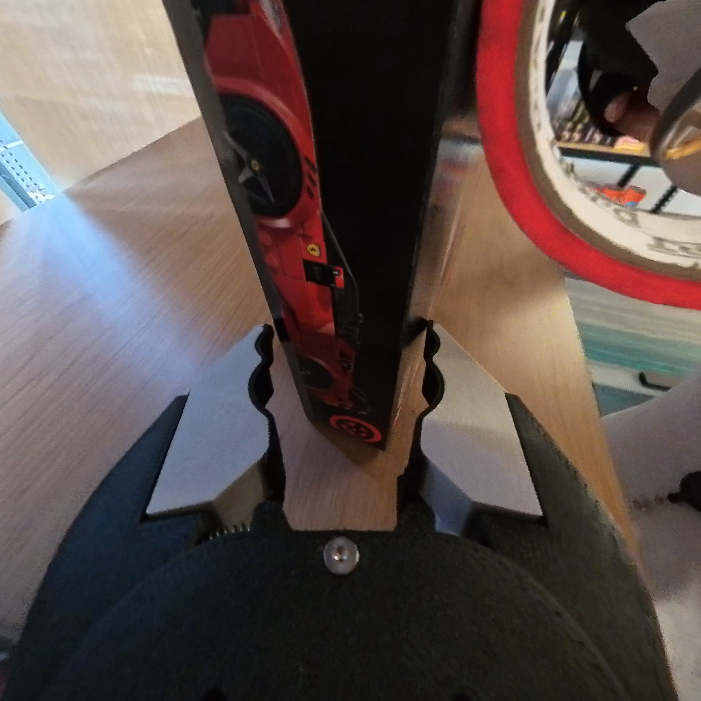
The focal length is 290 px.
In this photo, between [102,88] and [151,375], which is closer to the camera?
[151,375]

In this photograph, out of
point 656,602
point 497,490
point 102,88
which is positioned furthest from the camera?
point 102,88

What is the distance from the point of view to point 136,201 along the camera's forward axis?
366 mm

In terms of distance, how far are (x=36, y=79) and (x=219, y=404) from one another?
52.5 centimetres

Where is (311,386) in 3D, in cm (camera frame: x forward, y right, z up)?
(15.1, -2.0, -1.8)

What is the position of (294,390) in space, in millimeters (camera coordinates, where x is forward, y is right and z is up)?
(212, -40, -29)

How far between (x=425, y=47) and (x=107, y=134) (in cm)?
57.8

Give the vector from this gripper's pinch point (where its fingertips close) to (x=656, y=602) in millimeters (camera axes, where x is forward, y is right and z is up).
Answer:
(29, 190, -170)

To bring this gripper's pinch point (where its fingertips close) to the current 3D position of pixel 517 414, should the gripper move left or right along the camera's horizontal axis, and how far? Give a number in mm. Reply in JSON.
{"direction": "right", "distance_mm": 47}

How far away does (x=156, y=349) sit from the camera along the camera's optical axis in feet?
0.757

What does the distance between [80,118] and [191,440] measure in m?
0.549

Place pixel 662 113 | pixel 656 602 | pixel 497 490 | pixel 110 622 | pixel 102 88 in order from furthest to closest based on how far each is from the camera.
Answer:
pixel 102 88, pixel 656 602, pixel 662 113, pixel 497 490, pixel 110 622

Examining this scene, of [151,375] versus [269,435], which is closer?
[269,435]

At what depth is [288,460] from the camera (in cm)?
18.2

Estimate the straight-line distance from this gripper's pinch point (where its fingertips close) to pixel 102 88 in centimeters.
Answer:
54.5

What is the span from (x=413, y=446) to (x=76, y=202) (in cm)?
50.2

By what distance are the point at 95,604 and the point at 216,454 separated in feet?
0.099

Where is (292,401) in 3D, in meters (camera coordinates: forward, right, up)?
(0.207, -0.041, -0.036)

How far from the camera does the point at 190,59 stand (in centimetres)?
6.3

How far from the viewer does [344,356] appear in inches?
4.74

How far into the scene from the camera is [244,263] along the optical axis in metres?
0.297

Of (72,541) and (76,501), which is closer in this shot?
(72,541)

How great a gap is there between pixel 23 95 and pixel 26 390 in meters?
0.366

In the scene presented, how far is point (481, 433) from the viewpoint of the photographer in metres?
0.077

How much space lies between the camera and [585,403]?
206mm

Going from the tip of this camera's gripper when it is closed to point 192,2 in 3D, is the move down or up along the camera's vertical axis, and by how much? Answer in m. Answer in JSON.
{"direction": "up", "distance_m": 0.051}

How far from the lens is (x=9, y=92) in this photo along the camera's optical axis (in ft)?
1.050
